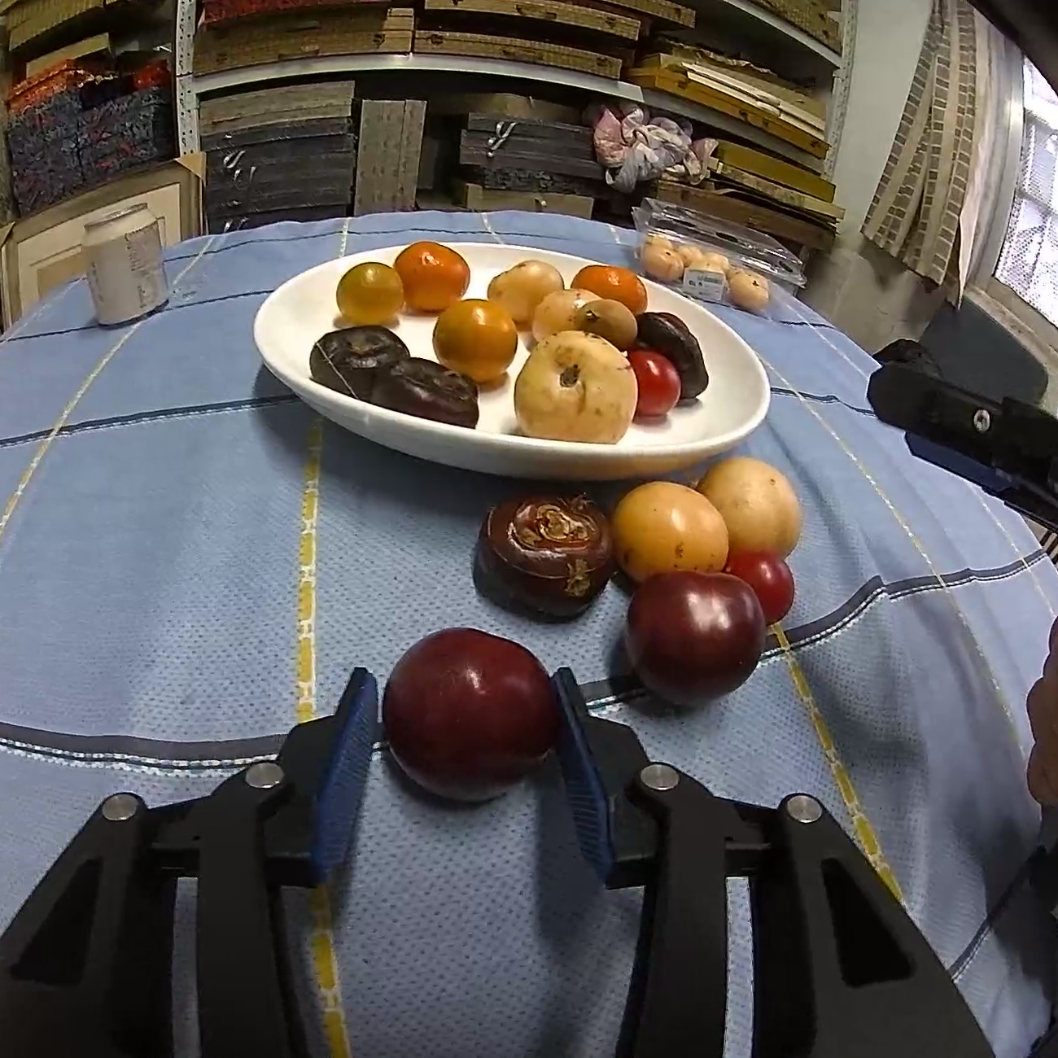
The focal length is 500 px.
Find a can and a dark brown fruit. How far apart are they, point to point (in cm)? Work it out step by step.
Can: at (120, 244), depth ≈ 24.3 cm
Dark brown fruit: at (544, 553), depth ≈ 14.1 cm
Difference across the image ≈ 34.9 cm
Depth difference = 24.3 − 14.1 = 10.2 cm
Total distance = √(difference across the image² + depth difference²) = √(34.9² + 10.2²) = 36.4 cm
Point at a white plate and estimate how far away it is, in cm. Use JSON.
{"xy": [300, 310], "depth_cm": 23.1}
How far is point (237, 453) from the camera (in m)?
0.191
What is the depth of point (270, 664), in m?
0.133
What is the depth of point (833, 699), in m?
0.135
